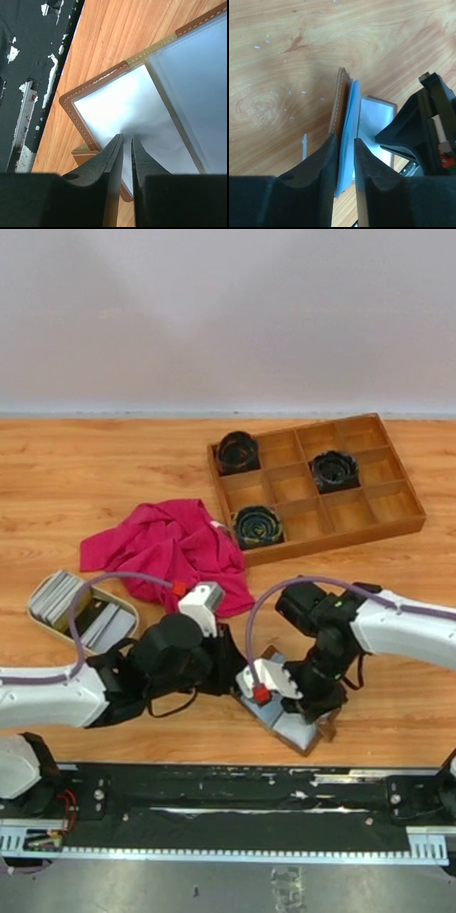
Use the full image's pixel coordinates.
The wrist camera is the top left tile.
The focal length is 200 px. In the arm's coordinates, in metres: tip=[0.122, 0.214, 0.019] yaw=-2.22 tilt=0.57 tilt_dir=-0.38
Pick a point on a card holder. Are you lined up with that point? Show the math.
Card holder: pixel (224, 90)
Going straight down, the gripper lands at: (128, 133)
Error right in the image ≈ 0.065 m
Error up in the image ≈ 0.037 m
Image right, in the arm's axes = (cos(yaw), sin(yaw)) = (cos(-2.22), sin(-2.22)) = (-0.605, -0.797)
Image up, in the arm's axes = (-sin(yaw), cos(yaw)) = (0.797, -0.605)
Move = error right × image right + error up × image up = 0.065 × (-0.605, -0.797) + 0.037 × (0.797, -0.605) = (-0.010, -0.074) m
New position = tip + move = (0.122, 0.214) + (-0.010, -0.074) = (0.112, 0.140) m
Distance to move = √((-0.010)² + (-0.074)²) = 0.075 m
Lined up (within 0.02 m)? 0.075 ≥ 0.02, so no
